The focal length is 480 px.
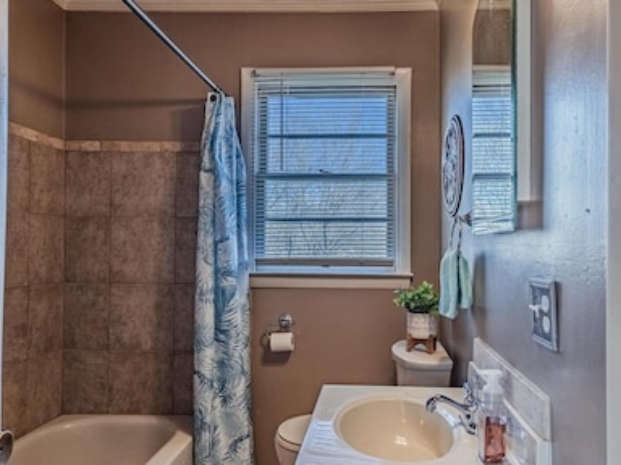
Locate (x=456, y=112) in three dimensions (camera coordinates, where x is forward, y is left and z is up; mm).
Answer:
(2003, -627, 510)

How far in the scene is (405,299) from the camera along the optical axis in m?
2.08

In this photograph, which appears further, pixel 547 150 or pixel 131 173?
pixel 131 173

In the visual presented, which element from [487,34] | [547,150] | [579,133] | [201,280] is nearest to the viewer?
[579,133]

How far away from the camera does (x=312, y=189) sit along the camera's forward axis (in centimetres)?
258

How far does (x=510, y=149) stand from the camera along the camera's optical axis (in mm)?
1225

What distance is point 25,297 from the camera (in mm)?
2364

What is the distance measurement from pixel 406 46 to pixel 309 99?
0.58m

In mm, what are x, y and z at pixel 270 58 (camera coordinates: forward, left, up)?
(2611, 199, 918)

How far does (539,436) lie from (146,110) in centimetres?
241

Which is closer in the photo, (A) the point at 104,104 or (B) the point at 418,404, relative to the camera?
(B) the point at 418,404

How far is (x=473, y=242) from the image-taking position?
172 centimetres

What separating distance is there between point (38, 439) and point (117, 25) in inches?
83.8

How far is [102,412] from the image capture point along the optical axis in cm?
257

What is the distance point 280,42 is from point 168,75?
2.02 ft

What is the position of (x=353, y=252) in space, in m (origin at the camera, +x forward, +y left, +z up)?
(2.54, -0.24, -0.11)

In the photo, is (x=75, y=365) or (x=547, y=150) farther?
(x=75, y=365)

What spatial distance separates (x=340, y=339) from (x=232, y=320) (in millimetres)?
571

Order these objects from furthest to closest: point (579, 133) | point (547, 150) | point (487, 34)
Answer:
point (487, 34) > point (547, 150) > point (579, 133)

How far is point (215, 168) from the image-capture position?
232 cm

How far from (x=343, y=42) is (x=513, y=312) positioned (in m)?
1.85

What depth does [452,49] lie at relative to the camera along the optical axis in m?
2.18

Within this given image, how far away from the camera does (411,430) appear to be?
1.58 meters
